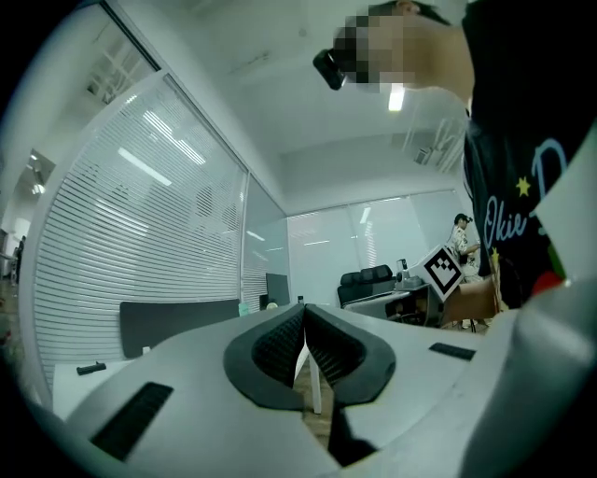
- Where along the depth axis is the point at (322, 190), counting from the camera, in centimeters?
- Approx. 254.5 centimeters.
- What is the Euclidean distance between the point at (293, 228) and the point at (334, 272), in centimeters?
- Approx. 104.5 centimeters.
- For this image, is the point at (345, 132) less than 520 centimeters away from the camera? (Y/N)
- Y.
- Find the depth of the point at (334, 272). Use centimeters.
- Approx. 216.0 centimeters.
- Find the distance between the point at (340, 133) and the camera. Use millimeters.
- Approx. 2425 millimeters.
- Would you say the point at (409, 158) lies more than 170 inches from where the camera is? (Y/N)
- N.
